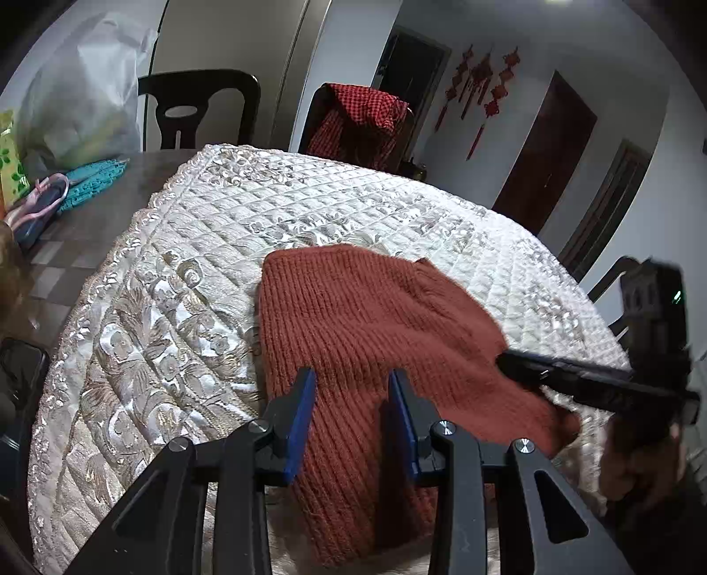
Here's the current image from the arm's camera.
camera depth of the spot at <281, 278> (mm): 177
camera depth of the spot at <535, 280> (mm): 393
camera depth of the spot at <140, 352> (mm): 136
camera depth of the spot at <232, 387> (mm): 145
